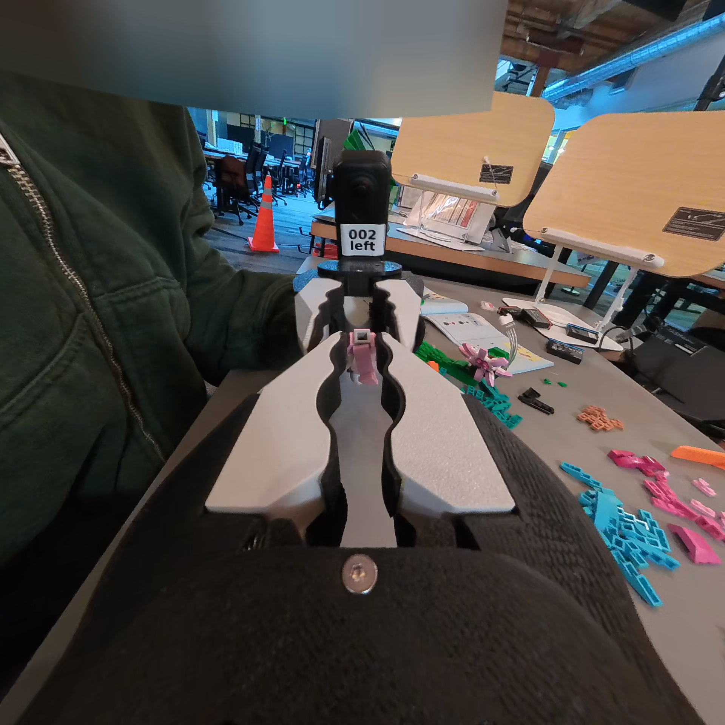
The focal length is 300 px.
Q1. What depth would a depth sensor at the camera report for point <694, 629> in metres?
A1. The distance between the lens and point <694, 629> is 0.187 metres.

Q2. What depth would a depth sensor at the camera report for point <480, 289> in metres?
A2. The distance between the lens and point <480, 289> is 0.786 metres.

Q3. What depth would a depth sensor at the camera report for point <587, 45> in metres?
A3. The distance between the lens and point <587, 45> is 4.638 metres.

